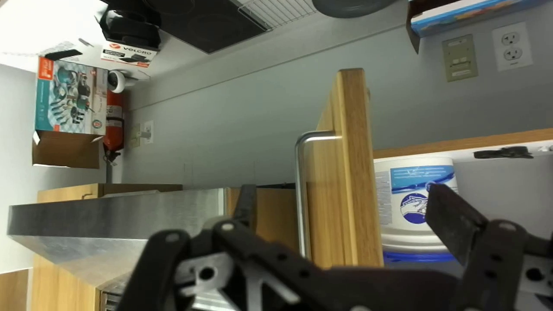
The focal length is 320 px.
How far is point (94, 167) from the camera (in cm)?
140.2
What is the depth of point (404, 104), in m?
0.929
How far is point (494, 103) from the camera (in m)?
0.816
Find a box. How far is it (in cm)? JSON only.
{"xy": [71, 83], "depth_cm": 128.5}
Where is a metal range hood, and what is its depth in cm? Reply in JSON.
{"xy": [89, 234], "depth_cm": 62.3}
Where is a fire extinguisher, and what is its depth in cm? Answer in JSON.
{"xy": [114, 138], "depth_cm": 157.6}
